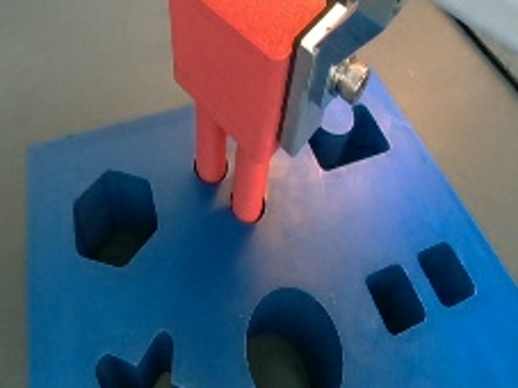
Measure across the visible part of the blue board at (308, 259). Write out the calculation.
Real size ~ 23.4 cm
Edges: (28, 259), (496, 259)
Apparent size = 496 - 28 = 468 px
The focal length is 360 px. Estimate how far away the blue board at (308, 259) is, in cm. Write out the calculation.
Distance = focal length * real size / apparent size = 360 * 23.4 / 468 = 18.0 cm
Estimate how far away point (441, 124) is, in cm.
30.5
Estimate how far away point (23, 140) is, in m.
0.254
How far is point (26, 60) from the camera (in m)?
0.293
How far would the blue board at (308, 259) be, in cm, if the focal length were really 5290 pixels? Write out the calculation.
Distance = focal length * real size / apparent size = 5290 * 23.4 / 468 = 264.5 cm
